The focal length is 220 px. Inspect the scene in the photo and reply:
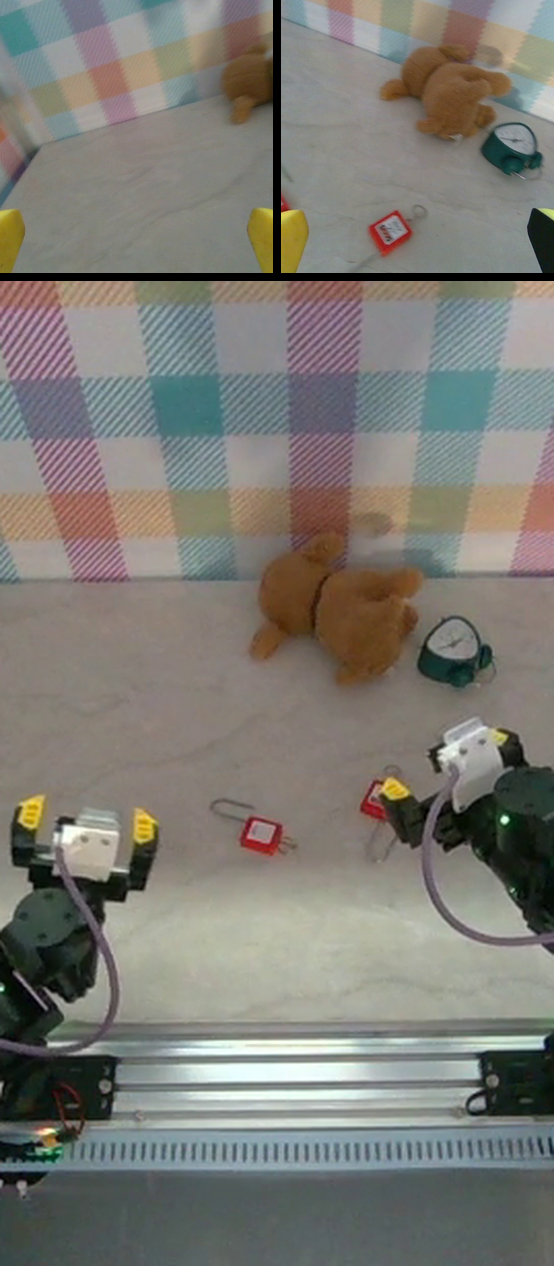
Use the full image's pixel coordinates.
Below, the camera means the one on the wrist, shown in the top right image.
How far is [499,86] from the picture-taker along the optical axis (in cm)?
40.4

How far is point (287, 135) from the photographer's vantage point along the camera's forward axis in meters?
0.39

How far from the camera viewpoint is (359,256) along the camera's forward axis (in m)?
0.27

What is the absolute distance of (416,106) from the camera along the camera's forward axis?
19.69 inches

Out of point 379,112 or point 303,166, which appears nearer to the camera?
point 303,166

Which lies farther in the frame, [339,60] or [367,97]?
[339,60]

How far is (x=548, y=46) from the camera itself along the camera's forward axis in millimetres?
460

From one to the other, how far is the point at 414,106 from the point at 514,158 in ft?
0.76

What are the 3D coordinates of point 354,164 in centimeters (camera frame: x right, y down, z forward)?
(-10.5, 4.6, 36.7)

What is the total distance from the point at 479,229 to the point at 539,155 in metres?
0.17

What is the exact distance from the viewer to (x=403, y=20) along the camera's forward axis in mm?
555

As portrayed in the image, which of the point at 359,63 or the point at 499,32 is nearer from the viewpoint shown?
the point at 499,32

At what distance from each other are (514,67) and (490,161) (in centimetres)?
24.3

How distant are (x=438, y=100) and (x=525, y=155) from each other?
0.17 meters

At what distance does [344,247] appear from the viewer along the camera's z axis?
27.7 centimetres

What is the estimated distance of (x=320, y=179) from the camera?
0.34 m

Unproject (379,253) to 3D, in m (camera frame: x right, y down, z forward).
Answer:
(-0.048, 0.148, 0.279)
